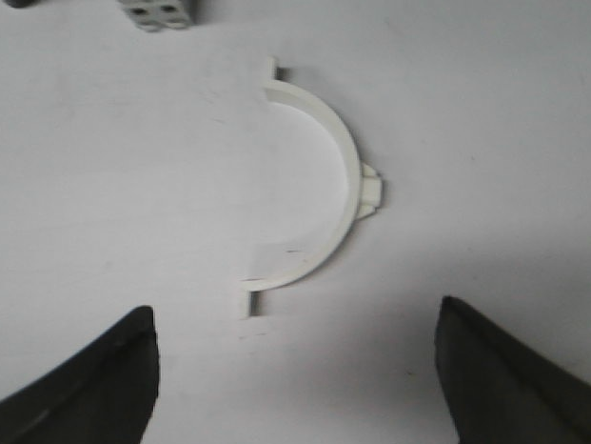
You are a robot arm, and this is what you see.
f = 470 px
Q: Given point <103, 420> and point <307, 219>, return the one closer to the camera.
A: point <103, 420>
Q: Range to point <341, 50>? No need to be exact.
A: 291 mm
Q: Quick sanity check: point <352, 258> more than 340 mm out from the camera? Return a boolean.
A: false
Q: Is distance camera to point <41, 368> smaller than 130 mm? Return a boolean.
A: false
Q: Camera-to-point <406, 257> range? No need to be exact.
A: 272 mm
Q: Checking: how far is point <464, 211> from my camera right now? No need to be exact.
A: 273 mm
